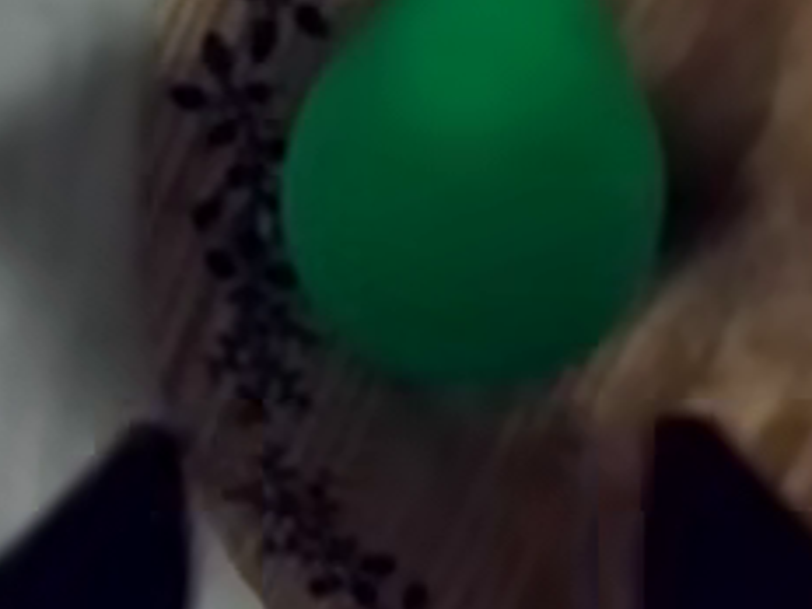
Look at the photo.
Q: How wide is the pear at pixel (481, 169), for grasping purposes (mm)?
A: About 62mm.
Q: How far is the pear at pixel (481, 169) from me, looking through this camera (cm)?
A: 20.7cm from the camera.
